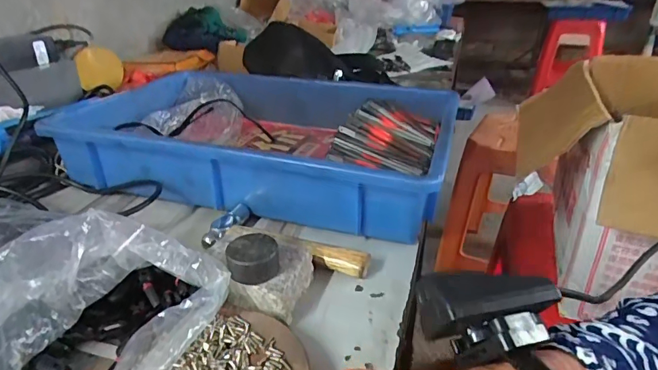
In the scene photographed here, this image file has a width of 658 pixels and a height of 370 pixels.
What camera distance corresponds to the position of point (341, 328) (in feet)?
1.063

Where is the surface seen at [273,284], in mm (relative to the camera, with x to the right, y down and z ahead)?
(-40, 72, 321)

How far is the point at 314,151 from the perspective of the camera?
59.8cm

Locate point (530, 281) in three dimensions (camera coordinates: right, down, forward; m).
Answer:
(0.105, 0.050, 0.232)

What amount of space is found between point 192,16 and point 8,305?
82.6cm

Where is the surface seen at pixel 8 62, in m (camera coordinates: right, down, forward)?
(-0.419, -0.160, 0.579)

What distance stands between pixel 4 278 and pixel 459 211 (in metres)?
1.143

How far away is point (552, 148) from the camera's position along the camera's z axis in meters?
0.507

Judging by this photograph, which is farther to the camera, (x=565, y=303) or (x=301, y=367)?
(x=565, y=303)

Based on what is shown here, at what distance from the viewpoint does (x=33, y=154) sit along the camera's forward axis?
0.519 metres

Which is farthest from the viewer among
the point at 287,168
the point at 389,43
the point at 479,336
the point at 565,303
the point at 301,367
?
the point at 389,43

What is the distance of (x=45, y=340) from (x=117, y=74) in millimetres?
533

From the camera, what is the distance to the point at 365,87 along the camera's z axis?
2.063ft

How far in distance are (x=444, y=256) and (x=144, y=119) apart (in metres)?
0.972

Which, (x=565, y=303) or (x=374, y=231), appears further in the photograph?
(x=565, y=303)

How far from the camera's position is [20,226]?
1.154ft

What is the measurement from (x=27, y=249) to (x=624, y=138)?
0.472m

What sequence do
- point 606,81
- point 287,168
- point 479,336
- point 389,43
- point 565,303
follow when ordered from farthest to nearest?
point 389,43, point 606,81, point 565,303, point 287,168, point 479,336

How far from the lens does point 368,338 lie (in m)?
0.314

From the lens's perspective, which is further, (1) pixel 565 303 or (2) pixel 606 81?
(2) pixel 606 81

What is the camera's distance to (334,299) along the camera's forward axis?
350 mm

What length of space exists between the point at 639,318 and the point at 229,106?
1.791 ft

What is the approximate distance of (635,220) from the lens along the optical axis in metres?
0.385
